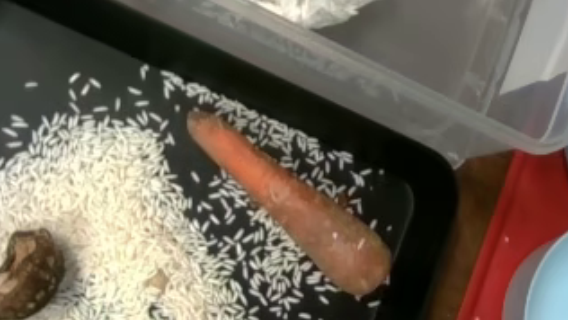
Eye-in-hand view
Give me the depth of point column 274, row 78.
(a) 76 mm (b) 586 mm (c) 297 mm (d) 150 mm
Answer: c
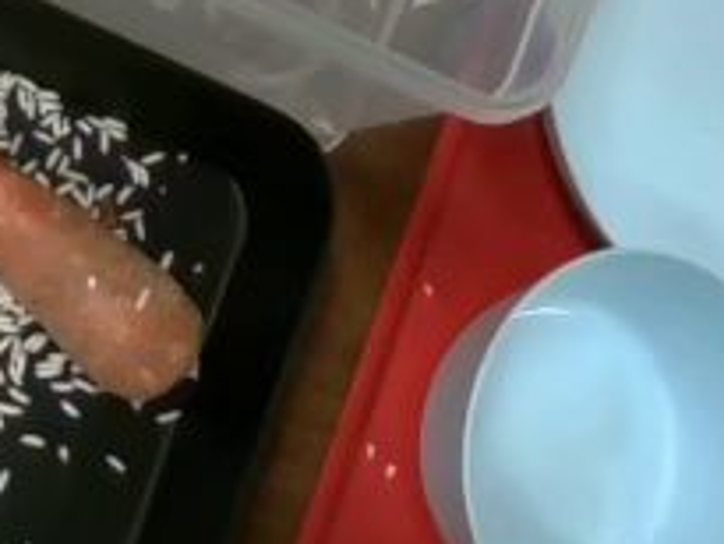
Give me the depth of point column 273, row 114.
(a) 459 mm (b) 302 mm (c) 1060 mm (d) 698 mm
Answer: b
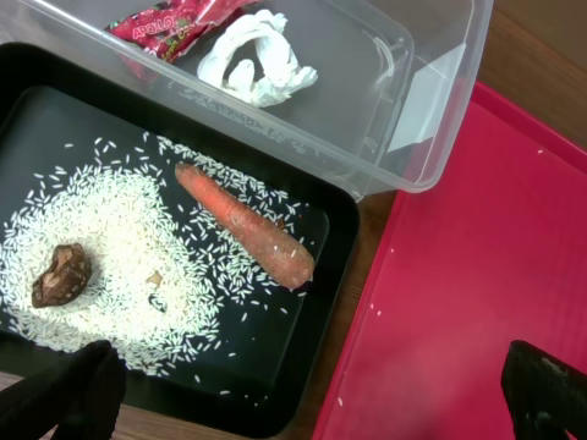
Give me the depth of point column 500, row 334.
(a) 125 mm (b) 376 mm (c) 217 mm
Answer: b
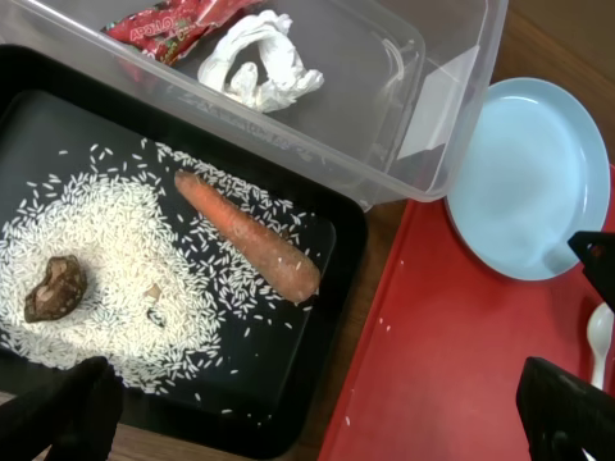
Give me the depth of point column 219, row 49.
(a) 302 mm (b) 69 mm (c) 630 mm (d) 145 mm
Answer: a
